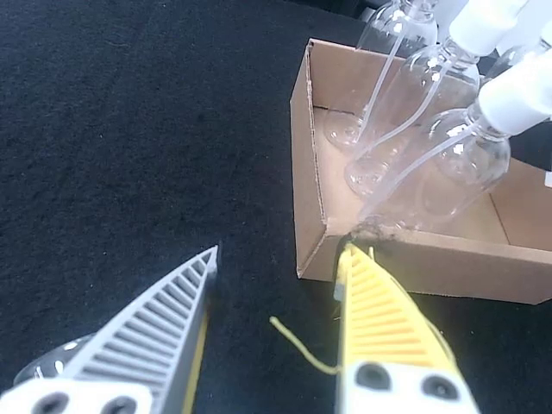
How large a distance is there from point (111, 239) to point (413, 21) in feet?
0.679

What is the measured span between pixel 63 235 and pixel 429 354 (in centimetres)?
18.8

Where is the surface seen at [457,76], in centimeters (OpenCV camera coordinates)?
(9.7, -6.5, 20.1)

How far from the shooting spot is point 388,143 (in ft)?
0.836

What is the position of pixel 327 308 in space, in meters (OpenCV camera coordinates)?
(0.033, 0.057, 0.213)

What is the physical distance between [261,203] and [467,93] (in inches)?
5.09

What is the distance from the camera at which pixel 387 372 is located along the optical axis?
3.11 inches

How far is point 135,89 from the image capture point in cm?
28.9

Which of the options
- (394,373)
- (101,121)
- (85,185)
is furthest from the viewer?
(101,121)

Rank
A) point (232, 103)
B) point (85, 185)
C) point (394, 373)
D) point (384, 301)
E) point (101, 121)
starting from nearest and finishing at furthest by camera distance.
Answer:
1. point (394, 373)
2. point (384, 301)
3. point (85, 185)
4. point (101, 121)
5. point (232, 103)

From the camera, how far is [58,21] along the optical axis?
1.048ft

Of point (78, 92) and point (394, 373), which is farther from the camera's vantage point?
point (78, 92)

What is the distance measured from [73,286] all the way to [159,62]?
0.196 metres

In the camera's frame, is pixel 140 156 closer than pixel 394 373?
No

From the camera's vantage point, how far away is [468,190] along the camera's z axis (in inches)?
7.11

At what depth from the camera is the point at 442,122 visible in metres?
0.179

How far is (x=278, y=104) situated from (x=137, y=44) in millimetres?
126

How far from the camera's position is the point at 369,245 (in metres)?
0.169

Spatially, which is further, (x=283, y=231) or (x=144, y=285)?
(x=283, y=231)

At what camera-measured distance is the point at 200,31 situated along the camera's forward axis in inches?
13.93

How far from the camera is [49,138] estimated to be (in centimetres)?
24.5

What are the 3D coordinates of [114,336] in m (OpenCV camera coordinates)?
(-0.034, 0.030, 0.089)

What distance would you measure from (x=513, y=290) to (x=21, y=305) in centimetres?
25.8
